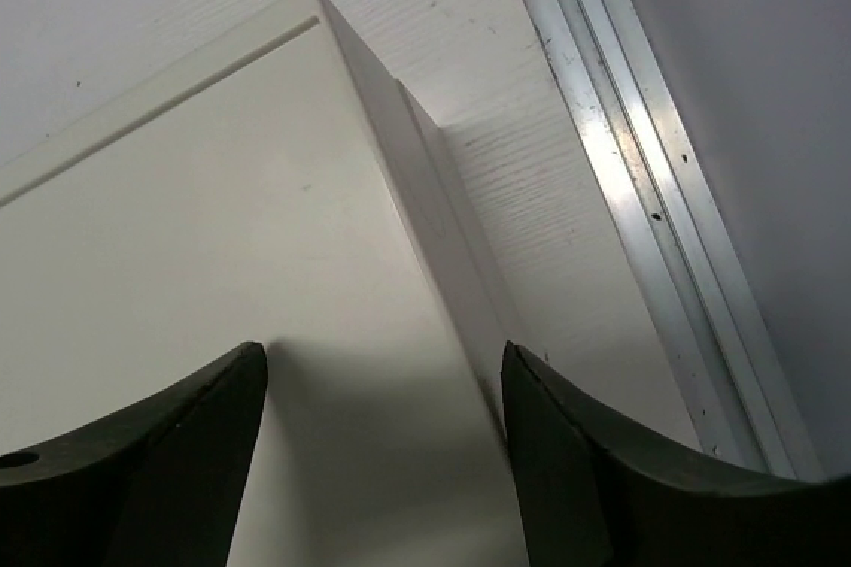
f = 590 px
lateral move to align with the white drawer box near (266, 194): left by 30 mm
the white drawer box forward distance from tips along the gripper's pointing direction: 31 mm
